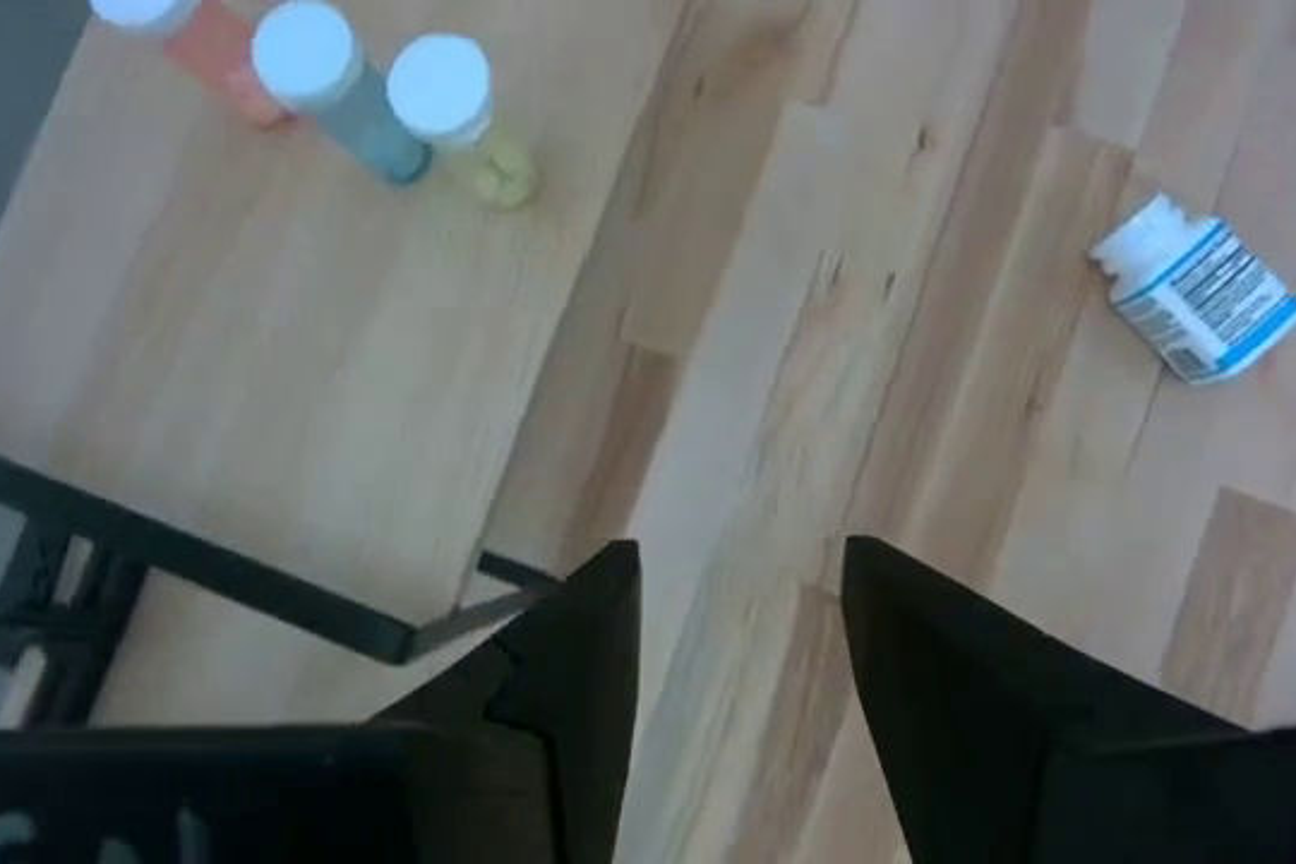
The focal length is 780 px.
- Would you say the white-capped bottle at (x=1198, y=291) or the small yellowish bottle at (x=440, y=70) is farther from the camera?
= white-capped bottle
- Please tell me how long the white-capped bottle at (x=1198, y=291) is. Give it in centimeters. Number only.
= 8.3
